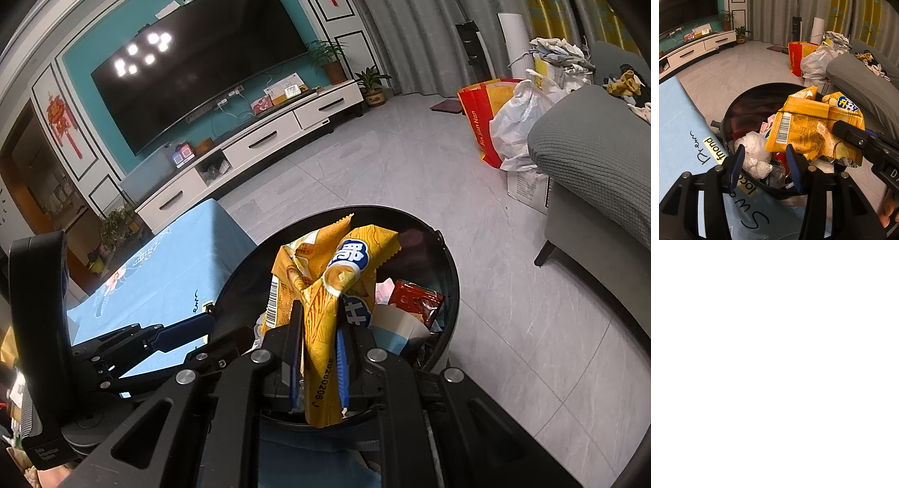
Which would the camera see as farther away: the round black trash bin at (730, 114) or the crumpled yellow chip bag at (807, 127)? The round black trash bin.
How far is pixel (773, 142) from where the picture was taken (metres)? 0.135 m.
How far into the scene is pixel (673, 70), counting from the camera (metres)? 0.925 m.
If you measured straight from the round black trash bin at (730, 114) to the crumpled yellow chip bag at (807, 127) with a ruler, what would you get (metres)? 0.122 m.
